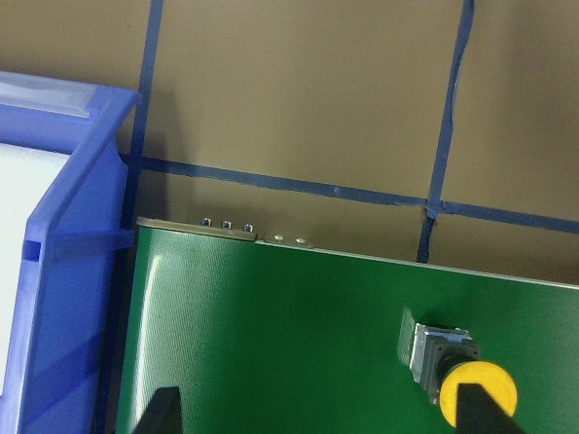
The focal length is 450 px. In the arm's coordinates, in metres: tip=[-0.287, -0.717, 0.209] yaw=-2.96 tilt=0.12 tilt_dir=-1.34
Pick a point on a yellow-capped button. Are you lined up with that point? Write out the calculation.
Yellow-capped button: at (490, 375)
Going straight down, the gripper lands at: (302, 322)
Gap right in the image ≈ 0.098 m
Gap up in the image ≈ -0.018 m
Image right, in the arm's axes = (cos(yaw), sin(yaw)) = (cos(-2.96), sin(-2.96)) = (-0.984, -0.181)
Image up, in the arm's axes = (-sin(yaw), cos(yaw)) = (0.181, -0.984)
Move = gap right × image right + gap up × image up = 0.098 × (-0.984, -0.181) + (-0.018) × (0.181, -0.984) = (-0.100, 0.000) m
New position = tip + move = (-0.287, -0.717) + (-0.100, 0.000) = (-0.387, -0.717) m
Length of the move = √((-0.100)² + 0.000²) = 0.100 m
Lined up (within 0.02 m)? 0.100 ≥ 0.02, so no
